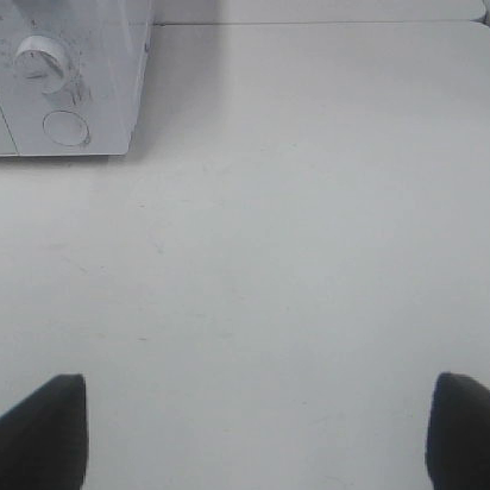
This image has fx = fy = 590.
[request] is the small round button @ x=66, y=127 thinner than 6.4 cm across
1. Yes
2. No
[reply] 1.
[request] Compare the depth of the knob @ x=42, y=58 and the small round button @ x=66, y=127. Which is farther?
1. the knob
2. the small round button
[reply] 2.
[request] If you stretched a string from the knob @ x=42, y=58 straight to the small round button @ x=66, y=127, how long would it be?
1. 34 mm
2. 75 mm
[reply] 2.
